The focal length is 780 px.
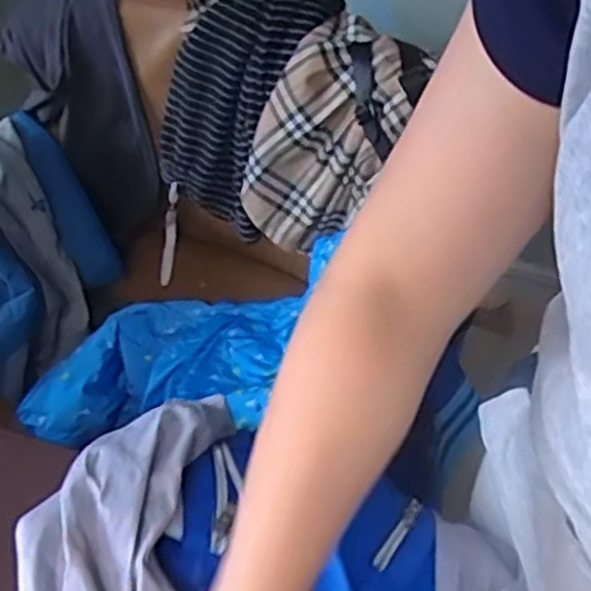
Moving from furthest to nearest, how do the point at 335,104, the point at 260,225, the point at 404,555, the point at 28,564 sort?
the point at 260,225 → the point at 335,104 → the point at 404,555 → the point at 28,564

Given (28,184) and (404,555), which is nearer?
(404,555)

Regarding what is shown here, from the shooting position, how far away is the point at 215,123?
0.972 meters

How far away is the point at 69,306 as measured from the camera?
3.287 ft

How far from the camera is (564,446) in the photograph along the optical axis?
1.224 feet

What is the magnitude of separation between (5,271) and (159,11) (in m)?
0.375

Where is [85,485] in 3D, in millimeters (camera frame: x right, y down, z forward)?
(-140, 126, 518)

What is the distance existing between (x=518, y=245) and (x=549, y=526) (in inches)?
6.80

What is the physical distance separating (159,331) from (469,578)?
1.918 ft

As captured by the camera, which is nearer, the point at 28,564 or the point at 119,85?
the point at 28,564

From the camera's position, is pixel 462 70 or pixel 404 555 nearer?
pixel 462 70

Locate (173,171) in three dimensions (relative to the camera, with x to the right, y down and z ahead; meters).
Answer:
(-0.160, -0.163, 1.021)

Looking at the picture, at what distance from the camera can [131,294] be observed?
3.608 feet

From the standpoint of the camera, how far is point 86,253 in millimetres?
1056

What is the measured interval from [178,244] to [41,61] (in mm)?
305

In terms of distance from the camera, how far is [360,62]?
89.2 centimetres

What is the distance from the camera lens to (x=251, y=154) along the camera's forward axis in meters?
0.947

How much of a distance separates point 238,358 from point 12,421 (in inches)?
11.23

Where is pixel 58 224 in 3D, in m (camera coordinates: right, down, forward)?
(-0.319, -0.096, 1.044)

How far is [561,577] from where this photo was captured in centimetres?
43.6

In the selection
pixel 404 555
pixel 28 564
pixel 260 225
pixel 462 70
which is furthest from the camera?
pixel 260 225

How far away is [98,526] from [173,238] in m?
0.653

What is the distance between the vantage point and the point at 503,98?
31.5cm
